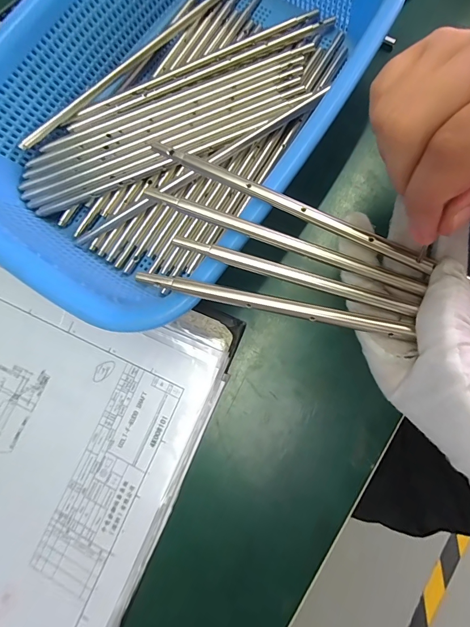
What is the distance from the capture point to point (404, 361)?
15.5 cm

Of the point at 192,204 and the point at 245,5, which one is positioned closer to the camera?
the point at 192,204

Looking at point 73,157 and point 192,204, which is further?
point 73,157

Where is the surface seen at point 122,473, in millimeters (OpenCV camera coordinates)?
(-63, 90, 258)

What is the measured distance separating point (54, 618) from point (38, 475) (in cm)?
7.5

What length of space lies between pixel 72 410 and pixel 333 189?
0.230 meters

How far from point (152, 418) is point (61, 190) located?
0.557 feet

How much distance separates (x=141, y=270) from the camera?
0.884ft

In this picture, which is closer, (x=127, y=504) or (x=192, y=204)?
(x=192, y=204)

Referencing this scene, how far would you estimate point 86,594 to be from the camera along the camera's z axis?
0.847 feet

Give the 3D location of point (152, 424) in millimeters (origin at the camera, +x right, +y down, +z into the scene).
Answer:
(-46, 63, 256)

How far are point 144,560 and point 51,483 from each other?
0.243ft

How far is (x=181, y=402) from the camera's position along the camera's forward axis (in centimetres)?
25.2

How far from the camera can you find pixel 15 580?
10.61 inches

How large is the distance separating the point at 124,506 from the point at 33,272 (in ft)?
0.488

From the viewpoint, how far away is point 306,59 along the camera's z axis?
0.771ft

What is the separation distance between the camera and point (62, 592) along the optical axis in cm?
26.0

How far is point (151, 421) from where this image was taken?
0.256 metres

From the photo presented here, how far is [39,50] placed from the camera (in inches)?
9.34

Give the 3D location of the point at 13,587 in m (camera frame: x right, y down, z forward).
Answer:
(-0.120, 0.149, 0.269)

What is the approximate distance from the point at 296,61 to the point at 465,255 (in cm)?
19.3
